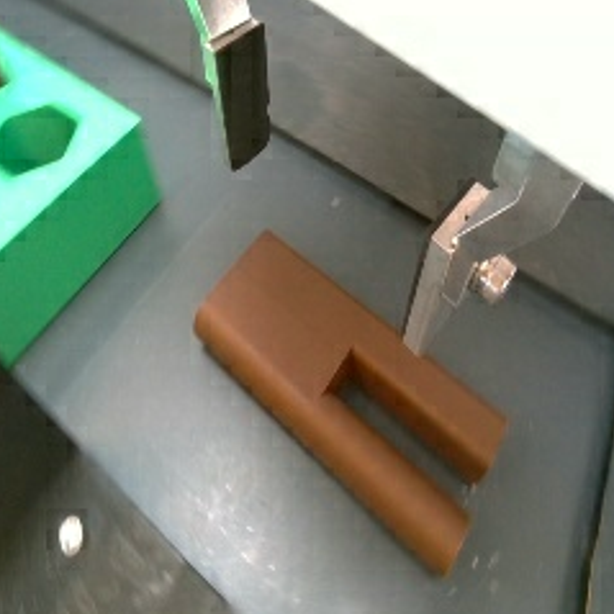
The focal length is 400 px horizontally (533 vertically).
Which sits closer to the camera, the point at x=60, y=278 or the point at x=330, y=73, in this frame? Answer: The point at x=60, y=278
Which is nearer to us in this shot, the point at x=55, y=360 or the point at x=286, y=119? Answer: The point at x=55, y=360
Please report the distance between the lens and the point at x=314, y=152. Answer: About 0.305 meters
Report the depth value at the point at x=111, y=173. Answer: About 0.237 meters
